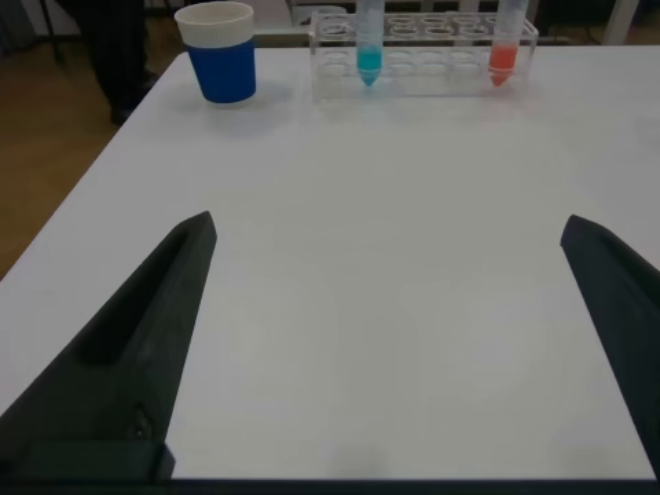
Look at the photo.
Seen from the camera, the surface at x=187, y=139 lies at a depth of 44.5 cm.
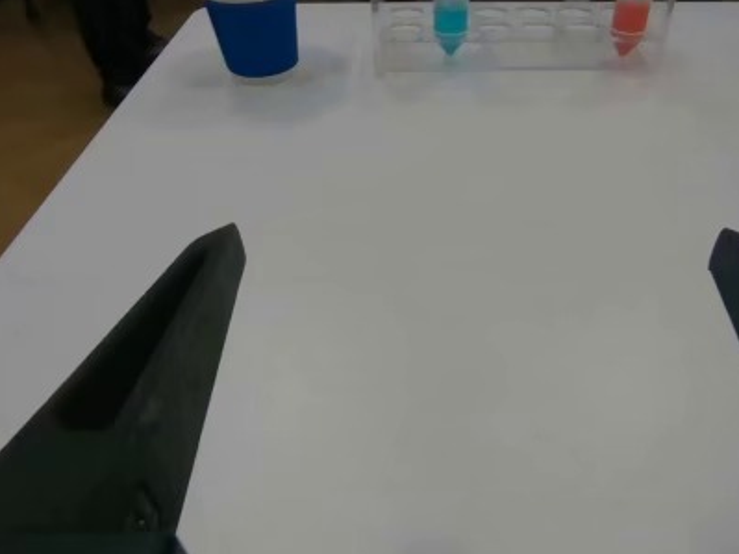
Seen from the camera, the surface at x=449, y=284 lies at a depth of 31.3 cm.
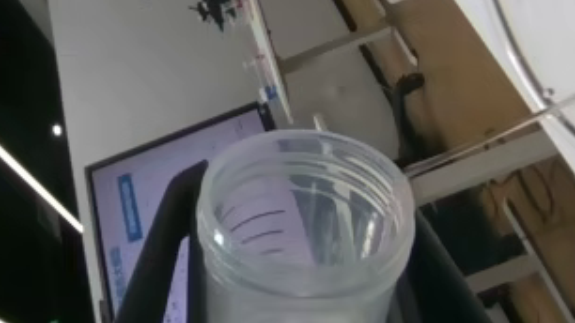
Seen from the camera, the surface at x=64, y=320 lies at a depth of 484.2 cm.
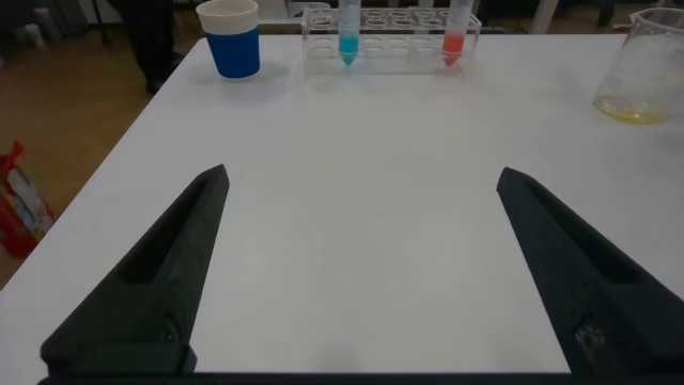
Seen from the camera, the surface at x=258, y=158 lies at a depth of 35.6 cm.
